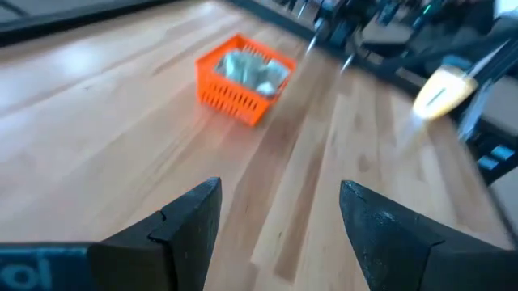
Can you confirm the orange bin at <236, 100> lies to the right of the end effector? No.
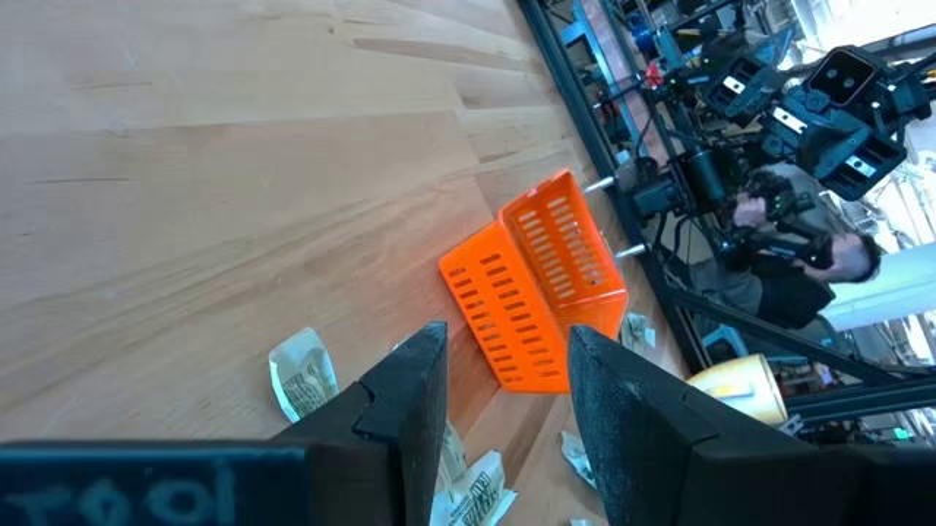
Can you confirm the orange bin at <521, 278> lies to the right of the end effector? Yes.
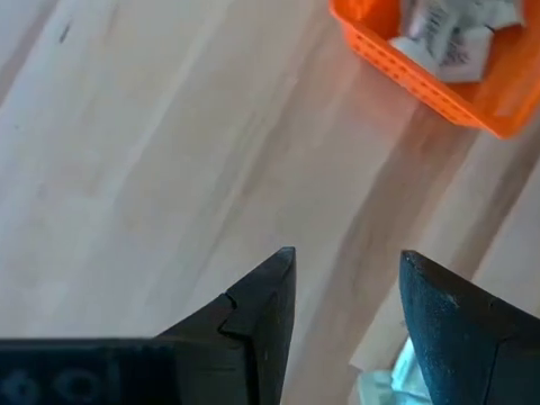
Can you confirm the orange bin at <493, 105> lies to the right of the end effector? Yes.
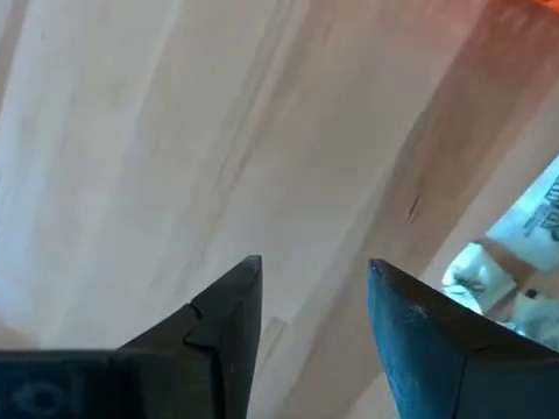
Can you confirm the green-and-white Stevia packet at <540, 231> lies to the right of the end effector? Yes.
